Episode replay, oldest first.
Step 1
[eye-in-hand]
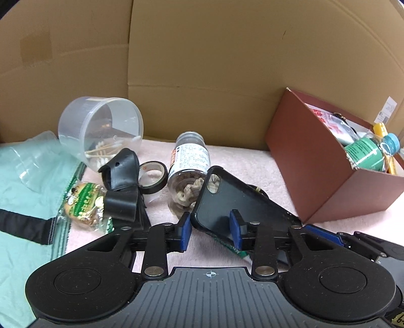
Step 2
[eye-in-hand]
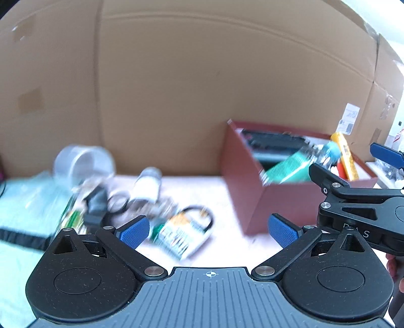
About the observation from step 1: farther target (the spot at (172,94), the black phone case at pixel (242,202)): spot at (172,94)
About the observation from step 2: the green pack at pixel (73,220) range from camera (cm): 22.1
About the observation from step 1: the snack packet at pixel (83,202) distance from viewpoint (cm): 16.2
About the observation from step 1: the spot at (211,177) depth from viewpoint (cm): 16.1
